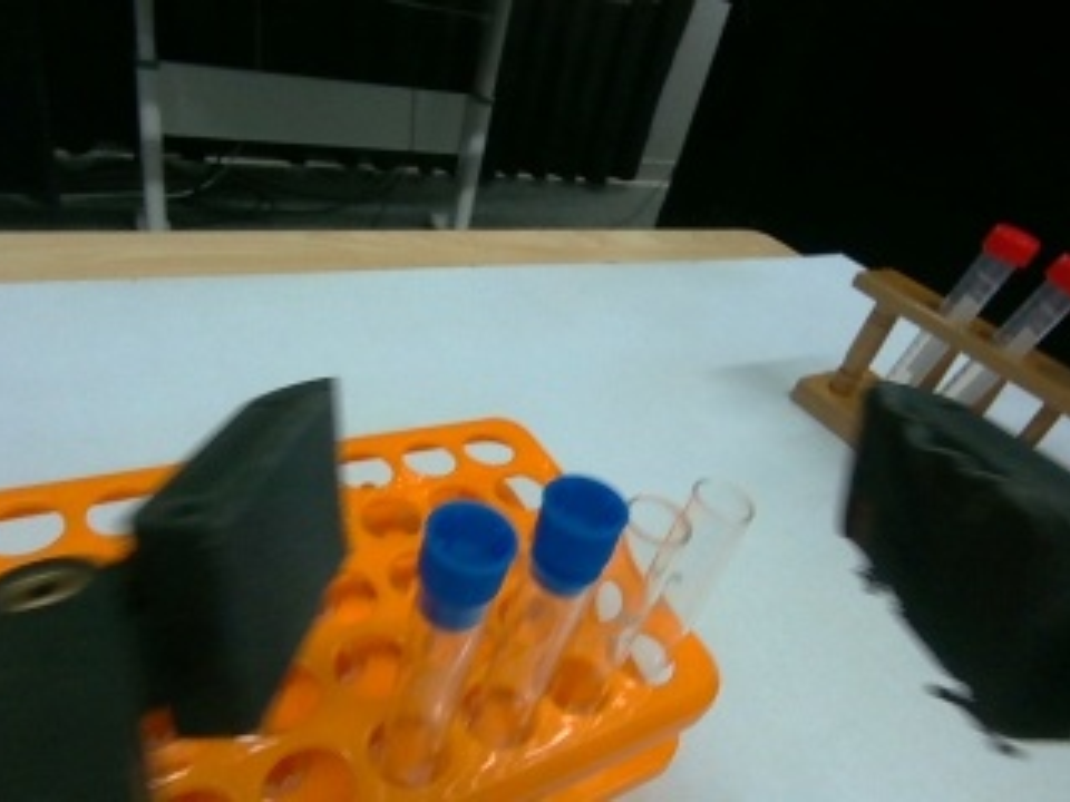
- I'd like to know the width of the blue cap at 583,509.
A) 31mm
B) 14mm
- B)
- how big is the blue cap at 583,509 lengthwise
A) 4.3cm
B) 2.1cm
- B)
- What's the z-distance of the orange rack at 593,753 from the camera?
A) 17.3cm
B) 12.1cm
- A)
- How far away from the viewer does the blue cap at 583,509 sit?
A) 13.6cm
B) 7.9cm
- A)
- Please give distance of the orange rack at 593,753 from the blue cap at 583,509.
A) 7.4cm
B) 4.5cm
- A)
